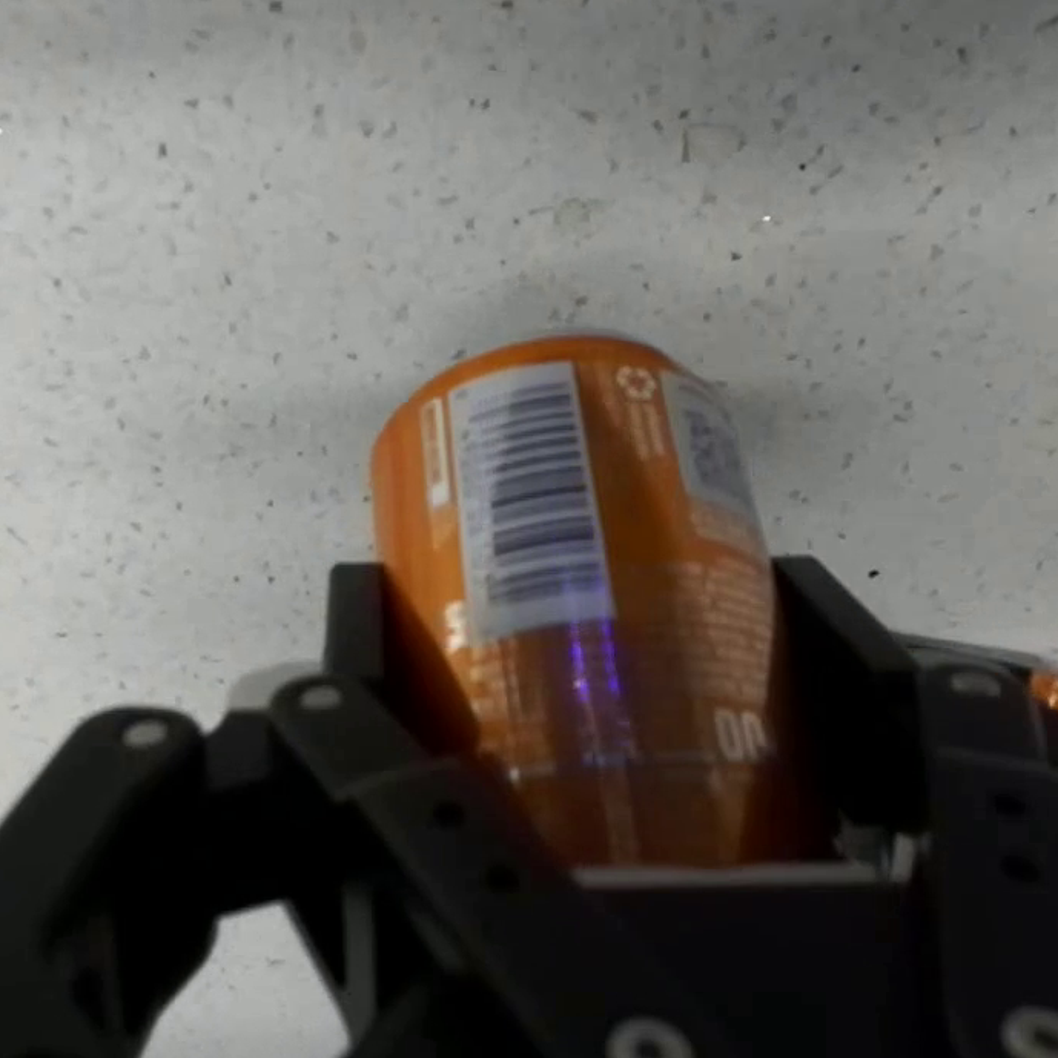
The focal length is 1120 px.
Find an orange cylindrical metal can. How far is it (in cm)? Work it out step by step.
Pixel: (575, 553)
Edge pixels: (401, 662), (771, 576)
Size in the image = sqrt((771 - 401)**2 + (662 - 576)**2) = 380 px
True size ~ 4.9 cm
Distance from the camera = focal length * true size / size in the image = 1120 * 4.9 / 380 = 14.4 cm
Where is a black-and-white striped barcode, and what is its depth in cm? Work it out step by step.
Pixel: (525, 499)
Edge pixels: (460, 512), (593, 490)
Size in the image = sqrt((593 - 460)**2 + (512 - 490)**2) = 135 px
True size ~ 1.8 cm
Distance from the camera = focal length * true size / size in the image = 1120 * 1.8 / 135 = 14.9 cm
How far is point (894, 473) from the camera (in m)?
0.264
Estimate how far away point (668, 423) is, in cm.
15.1
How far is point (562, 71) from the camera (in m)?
0.204
